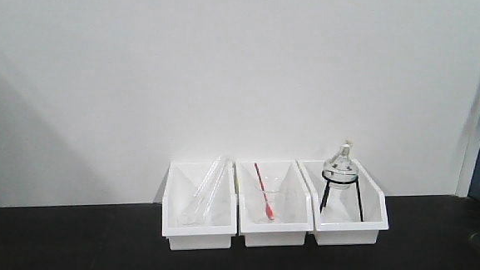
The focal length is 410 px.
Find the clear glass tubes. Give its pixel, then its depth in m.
(203, 187), 1.034 m
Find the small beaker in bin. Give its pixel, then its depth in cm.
(270, 201), 99.7 cm
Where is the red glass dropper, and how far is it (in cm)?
(269, 209), 98.4 cm
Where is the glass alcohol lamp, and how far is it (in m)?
(341, 166), 0.917 m
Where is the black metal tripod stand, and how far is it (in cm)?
(324, 198), 105.1 cm
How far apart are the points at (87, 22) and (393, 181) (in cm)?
84.3
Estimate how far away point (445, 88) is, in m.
1.000
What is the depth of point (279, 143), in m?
1.021
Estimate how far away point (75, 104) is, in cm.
95.9
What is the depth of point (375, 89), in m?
0.986
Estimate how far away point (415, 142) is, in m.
1.053
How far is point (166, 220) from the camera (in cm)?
84.9
